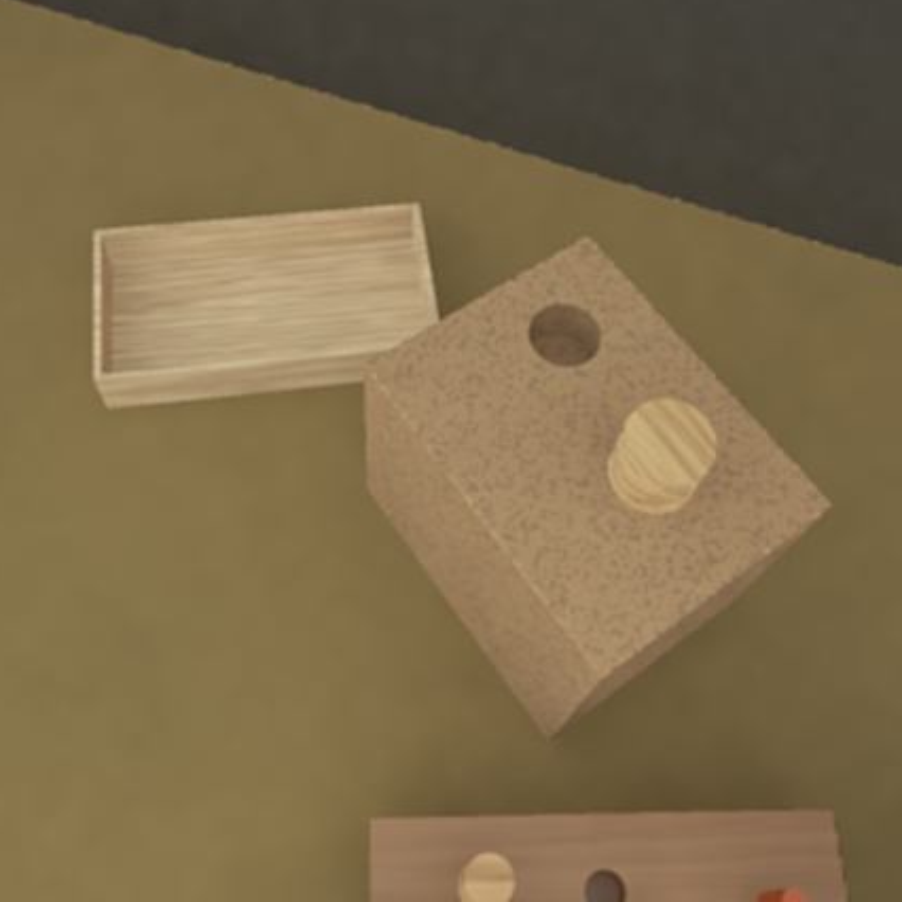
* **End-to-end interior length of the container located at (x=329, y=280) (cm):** 9.9
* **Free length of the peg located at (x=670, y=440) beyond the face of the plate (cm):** 1.7
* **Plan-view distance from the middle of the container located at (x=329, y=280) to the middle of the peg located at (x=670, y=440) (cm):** 13.1
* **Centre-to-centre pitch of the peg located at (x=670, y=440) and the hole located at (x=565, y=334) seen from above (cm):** 4.0
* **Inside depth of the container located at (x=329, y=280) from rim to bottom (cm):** 1.6
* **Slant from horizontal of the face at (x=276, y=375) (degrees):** 90
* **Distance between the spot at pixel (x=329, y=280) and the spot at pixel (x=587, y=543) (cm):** 15.3
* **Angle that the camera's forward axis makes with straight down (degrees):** 24
